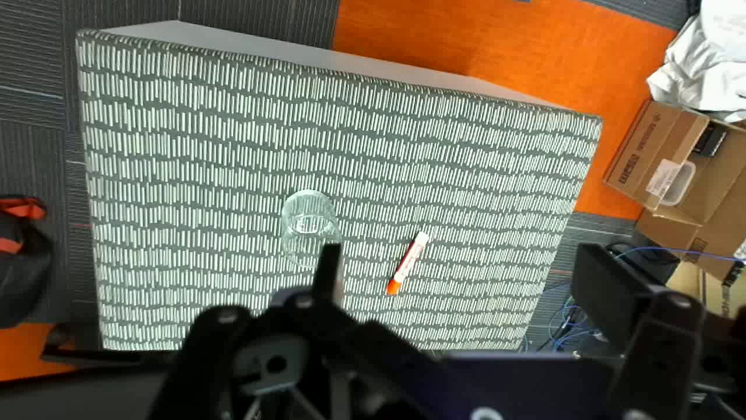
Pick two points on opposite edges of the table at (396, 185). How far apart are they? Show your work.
Actual span ≈ 74.2 cm
Endpoints: (86, 185), (581, 186)
Apparent span = sqrt((581 - 86)^2 + (186 - 185)^2) = 495 px
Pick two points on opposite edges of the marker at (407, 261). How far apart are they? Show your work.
Actual span ≈ 12.2 cm
Endpoints: (388, 294), (425, 233)
Apparent span = sqrt((425 - 388)^2 + (294 - 233)^2) = 71 px
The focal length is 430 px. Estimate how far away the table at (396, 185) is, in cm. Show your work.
Distance = focal length * actual span / apparent span = 430 * 74.2 / 495 = 64.5 cm
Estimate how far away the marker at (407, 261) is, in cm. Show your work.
Distance = focal length * actual span / apparent span = 430 * 12.2 / 71 = 73.9 cm
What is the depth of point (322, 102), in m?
0.576
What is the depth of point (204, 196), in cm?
60.8
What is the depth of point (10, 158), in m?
1.041
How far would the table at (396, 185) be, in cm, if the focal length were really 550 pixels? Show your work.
Distance = focal length * actual span / apparent span = 550 * 74.2 / 495 = 82.4 cm
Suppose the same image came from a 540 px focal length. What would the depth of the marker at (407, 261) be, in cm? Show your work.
Distance = focal length * actual span / apparent span = 540 * 12.2 / 71 = 92.8 cm
